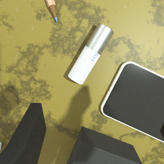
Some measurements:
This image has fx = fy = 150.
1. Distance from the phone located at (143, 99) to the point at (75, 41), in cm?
Approx. 11.1cm.
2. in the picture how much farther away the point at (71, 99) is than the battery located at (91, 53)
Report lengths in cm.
Approx. 3.2cm.
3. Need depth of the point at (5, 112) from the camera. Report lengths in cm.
Approx. 20.3cm.
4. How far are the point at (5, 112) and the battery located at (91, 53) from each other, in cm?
Approx. 14.1cm.
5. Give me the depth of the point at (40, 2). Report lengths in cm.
Approx. 17.7cm.
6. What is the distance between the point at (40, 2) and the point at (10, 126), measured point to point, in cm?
Approx. 16.7cm.
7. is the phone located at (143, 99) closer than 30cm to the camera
Yes.
